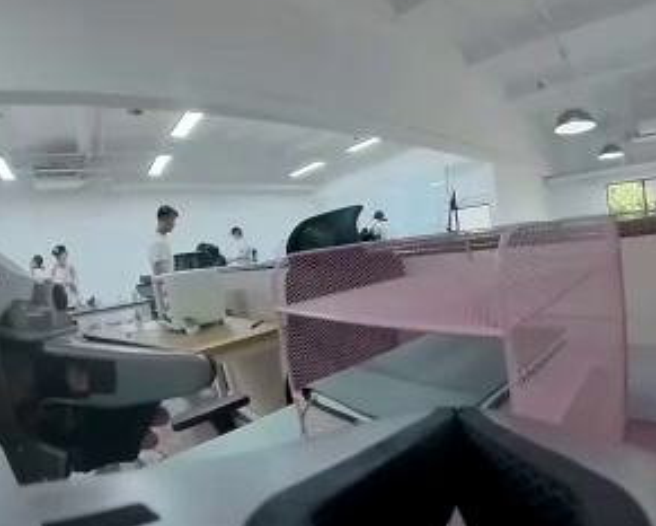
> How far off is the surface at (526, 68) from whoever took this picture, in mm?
3620 millimetres
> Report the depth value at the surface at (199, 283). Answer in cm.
167.6 centimetres
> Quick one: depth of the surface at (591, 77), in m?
3.238 metres
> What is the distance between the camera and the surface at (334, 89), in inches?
123.1 inches
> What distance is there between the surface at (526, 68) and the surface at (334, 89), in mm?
2738 millimetres
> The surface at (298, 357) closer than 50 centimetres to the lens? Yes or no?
yes
